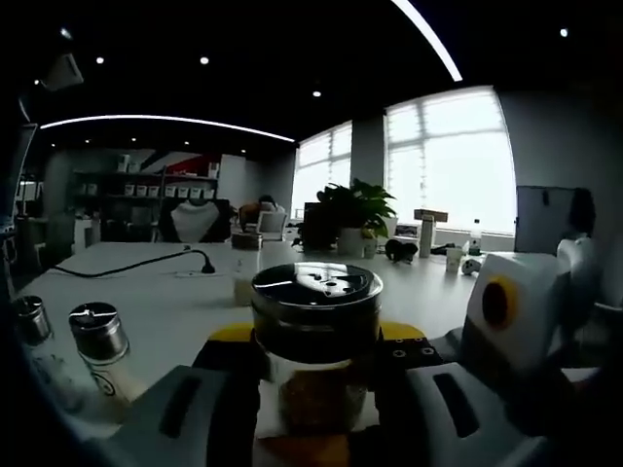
- range to point (175, 309): 0.8 ft.
- range to point (411, 102): 7.3 ft.
- range to point (334, 176): 11.3 ft.
- range to point (377, 266): 2.4 ft.
- range to point (403, 160): 8.0 ft.
